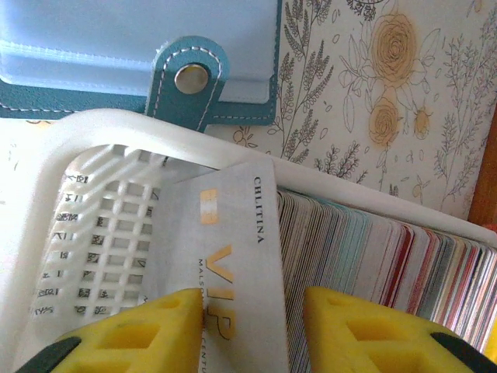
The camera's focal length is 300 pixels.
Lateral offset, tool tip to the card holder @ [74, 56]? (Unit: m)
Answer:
0.056 m left
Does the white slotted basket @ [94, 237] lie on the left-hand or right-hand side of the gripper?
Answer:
left
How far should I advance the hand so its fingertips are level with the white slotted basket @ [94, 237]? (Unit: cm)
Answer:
2.8 cm
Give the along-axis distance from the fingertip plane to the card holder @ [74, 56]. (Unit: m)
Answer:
0.034 m
